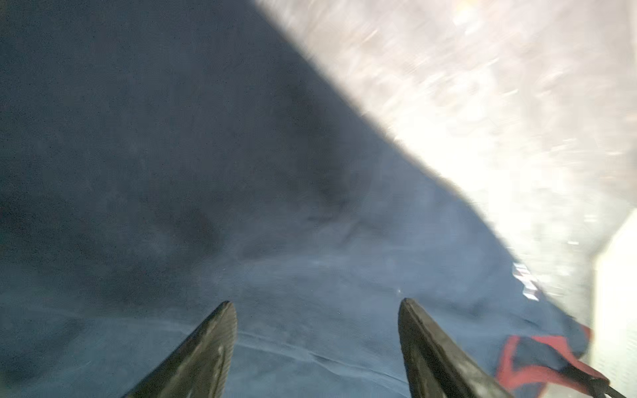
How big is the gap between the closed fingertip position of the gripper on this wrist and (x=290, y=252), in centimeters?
5.2

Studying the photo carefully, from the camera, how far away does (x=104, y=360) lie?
0.357 feet

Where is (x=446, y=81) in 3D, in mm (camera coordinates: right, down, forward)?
(101, -82, 175)

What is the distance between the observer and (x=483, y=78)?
19.2 cm

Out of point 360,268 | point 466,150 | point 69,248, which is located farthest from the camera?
point 466,150

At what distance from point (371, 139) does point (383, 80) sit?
0.125 feet

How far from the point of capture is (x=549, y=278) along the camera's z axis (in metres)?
0.301

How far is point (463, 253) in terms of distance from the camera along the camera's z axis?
21.0 centimetres

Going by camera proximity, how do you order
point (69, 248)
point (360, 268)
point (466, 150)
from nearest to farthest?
point (69, 248) < point (360, 268) < point (466, 150)

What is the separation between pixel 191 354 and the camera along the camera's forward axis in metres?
0.065

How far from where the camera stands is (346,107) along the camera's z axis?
0.143m

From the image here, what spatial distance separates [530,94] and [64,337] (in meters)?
0.384

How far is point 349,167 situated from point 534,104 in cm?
22.9

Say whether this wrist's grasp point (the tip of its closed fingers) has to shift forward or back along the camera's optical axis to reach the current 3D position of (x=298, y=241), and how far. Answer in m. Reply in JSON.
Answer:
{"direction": "forward", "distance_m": 0.048}

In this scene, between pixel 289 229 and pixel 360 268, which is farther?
pixel 360 268

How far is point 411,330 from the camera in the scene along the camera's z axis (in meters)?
0.084

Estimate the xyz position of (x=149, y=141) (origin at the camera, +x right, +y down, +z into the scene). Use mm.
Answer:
(-79, -23, 104)

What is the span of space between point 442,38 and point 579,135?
0.264 metres

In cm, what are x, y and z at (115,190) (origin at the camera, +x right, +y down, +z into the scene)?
(-9.3, -0.1, 10.2)

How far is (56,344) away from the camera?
0.331 ft

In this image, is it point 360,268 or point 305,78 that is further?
point 360,268

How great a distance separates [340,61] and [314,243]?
108 mm

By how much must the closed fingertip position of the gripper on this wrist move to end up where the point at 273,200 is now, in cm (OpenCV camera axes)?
(-2.5, -4.7, 3.8)

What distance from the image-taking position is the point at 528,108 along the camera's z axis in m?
0.226

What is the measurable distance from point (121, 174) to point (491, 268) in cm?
31.7

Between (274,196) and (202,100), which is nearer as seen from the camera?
(202,100)

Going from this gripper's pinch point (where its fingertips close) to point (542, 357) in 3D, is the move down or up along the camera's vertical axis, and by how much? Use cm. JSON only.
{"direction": "down", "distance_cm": 17.0}
